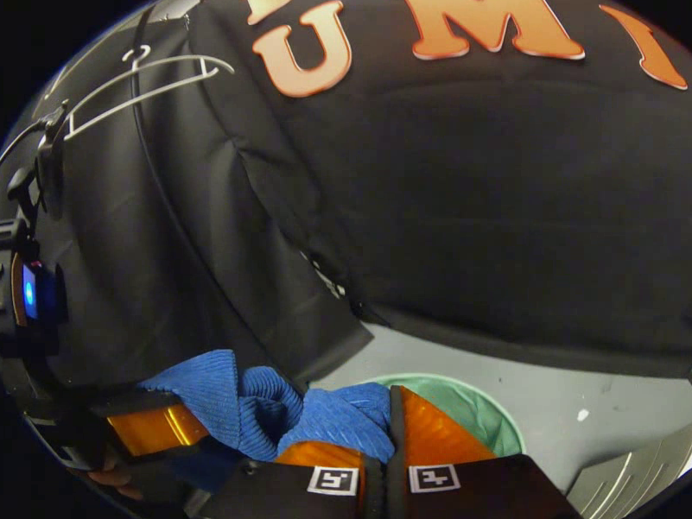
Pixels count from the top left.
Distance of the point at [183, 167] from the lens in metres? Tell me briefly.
The distance from the camera to the point at [183, 167] is 0.854 meters.
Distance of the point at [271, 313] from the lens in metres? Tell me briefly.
The distance from the camera to the point at [271, 313] is 1.027 meters.
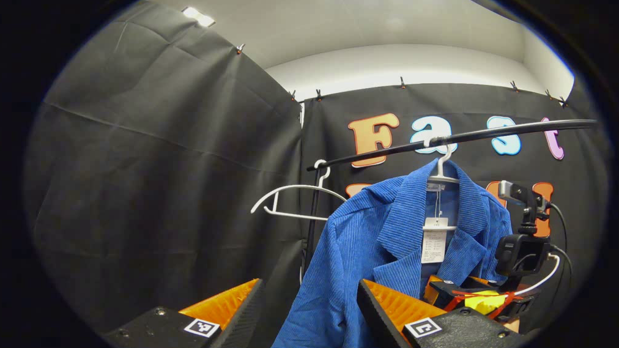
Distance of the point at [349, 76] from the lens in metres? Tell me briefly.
The distance from the camera to the point at [349, 76] is 1.835 meters.
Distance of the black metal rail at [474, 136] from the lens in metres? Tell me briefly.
The distance from the camera to the black metal rail at [474, 136] is 0.244 meters.
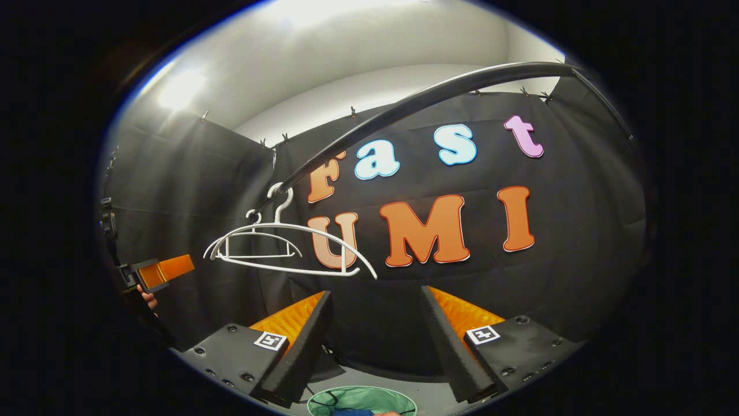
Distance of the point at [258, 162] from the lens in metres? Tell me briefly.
The distance from the camera to the point at [258, 162] is 1.230 meters.
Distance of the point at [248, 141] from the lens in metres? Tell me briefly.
The distance from the camera to the point at [248, 141] is 1.143 meters.
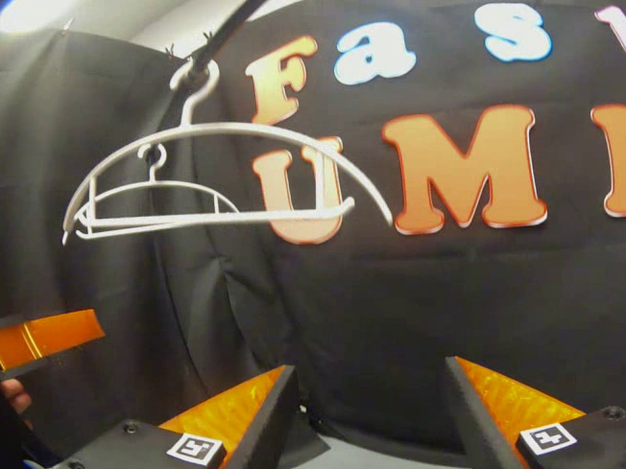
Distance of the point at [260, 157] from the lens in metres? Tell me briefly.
The distance from the camera to the point at [260, 157] is 1.115 meters.
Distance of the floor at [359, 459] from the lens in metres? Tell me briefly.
The distance from the camera to the floor at [359, 459] is 0.905 meters.
